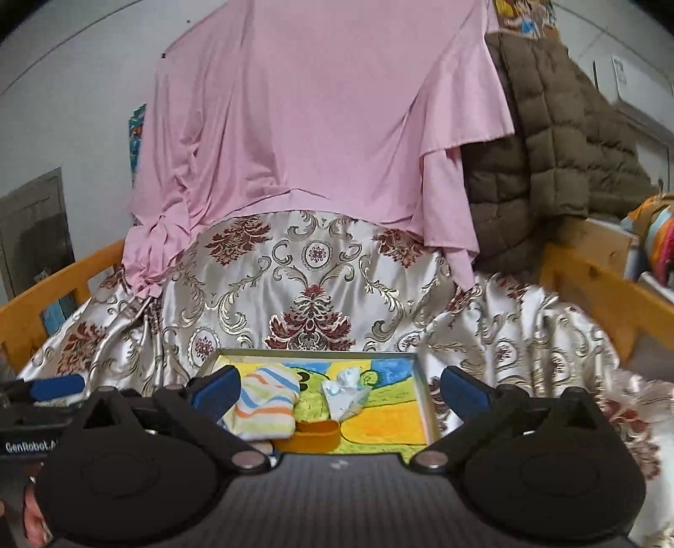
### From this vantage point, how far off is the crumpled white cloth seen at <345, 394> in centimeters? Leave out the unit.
39.7

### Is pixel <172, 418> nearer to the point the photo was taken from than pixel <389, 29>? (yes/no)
yes

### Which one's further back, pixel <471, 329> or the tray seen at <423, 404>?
pixel <471, 329>

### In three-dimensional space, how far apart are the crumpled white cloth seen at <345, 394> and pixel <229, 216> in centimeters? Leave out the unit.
57.8

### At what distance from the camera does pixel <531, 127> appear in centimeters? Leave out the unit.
50.0

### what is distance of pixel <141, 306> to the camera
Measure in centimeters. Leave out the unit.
56.1

